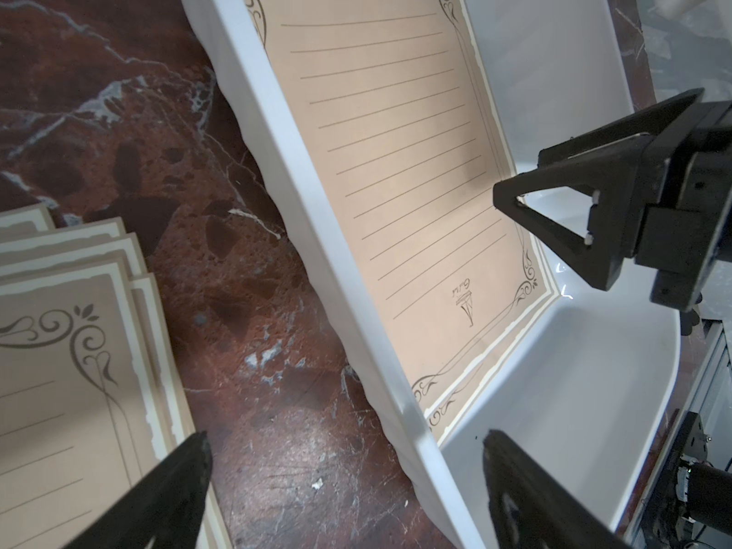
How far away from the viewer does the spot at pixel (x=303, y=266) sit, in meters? 0.161
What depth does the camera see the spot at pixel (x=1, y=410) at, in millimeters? 97
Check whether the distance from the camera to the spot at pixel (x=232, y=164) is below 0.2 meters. Yes
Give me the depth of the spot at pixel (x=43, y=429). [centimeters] 10.2
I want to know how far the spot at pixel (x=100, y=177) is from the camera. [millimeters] 116
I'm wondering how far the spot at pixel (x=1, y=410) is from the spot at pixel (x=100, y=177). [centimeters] 8.4
